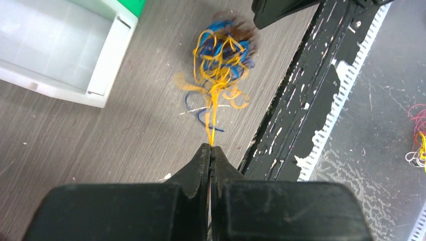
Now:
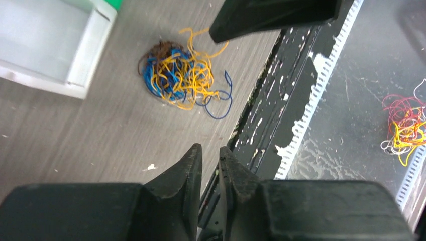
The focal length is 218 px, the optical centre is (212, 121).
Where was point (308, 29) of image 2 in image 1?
[331, 35]
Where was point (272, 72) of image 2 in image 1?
[292, 79]
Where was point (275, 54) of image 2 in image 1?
[296, 61]
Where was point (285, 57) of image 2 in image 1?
[306, 65]
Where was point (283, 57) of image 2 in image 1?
[305, 64]
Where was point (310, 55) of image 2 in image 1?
[333, 62]
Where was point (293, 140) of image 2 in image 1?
[313, 151]
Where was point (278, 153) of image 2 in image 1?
[297, 164]
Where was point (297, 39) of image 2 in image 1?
[319, 46]
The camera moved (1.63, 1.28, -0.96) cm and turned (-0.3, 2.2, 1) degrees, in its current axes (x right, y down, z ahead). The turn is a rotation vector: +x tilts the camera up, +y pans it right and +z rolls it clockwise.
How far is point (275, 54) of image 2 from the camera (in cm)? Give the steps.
Match in image 1: (296, 61)
Lens distortion: small
Without the rotation = (296, 61) rotated by (0.3, -2.2, -1) degrees = (286, 59)
Disparity in x = 286 - 275 = 11 px
Pixels from centre = 286 - 212 = 74 px
Depth = (focal length * move right - pixels from centre * move ahead) / disparity = (218 * 1.63 - 74 * (-0.96)) / 11 = (355.34 - (-71.04)) / 11 = 426.38 / 11 = 38.8 cm
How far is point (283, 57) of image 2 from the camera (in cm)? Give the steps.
Match in image 1: (305, 64)
Lens distortion: small
Without the rotation = (305, 64) rotated by (0.3, -2.2, -1) degrees = (294, 62)
Disparity in x = 294 - 283 = 11 px
Pixels from centre = 294 - 212 = 82 px
Depth = (focal length * move right - pixels from centre * move ahead) / disparity = (218 * 1.63 - 82 * (-0.96)) / 11 = (355.34 - (-78.72)) / 11 = 434.06 / 11 = 39.5 cm
